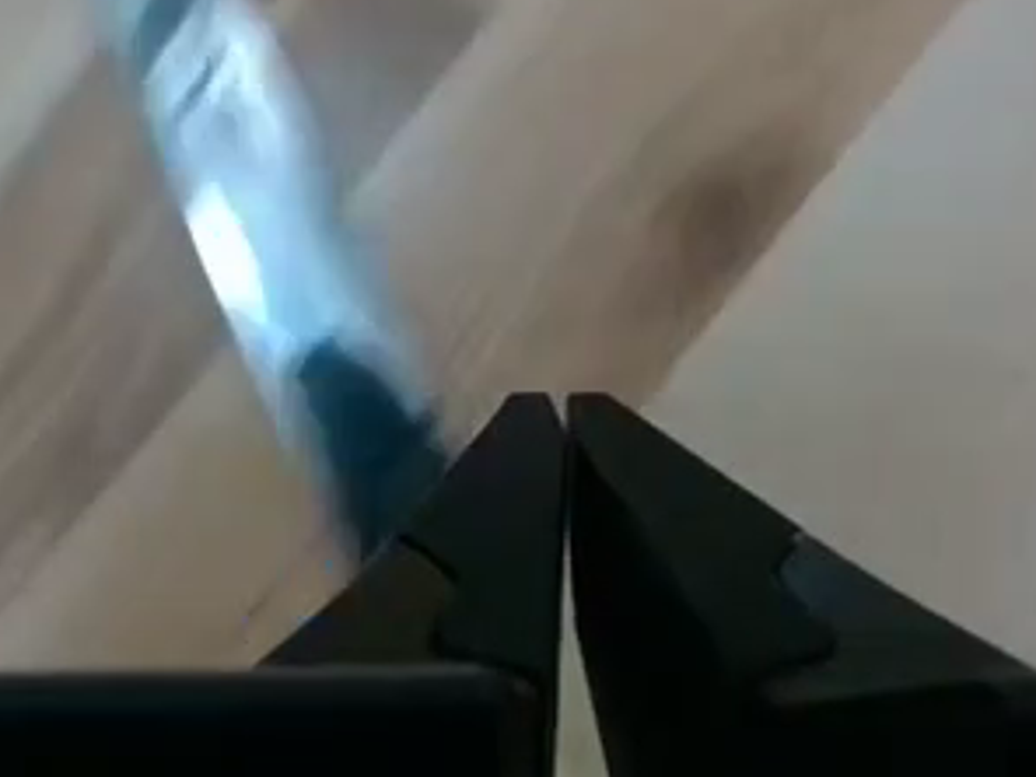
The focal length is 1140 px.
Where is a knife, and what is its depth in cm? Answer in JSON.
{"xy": [190, 40], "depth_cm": 14.4}
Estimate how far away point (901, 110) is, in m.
0.143
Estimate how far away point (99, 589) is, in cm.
13.8
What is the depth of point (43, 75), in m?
0.144
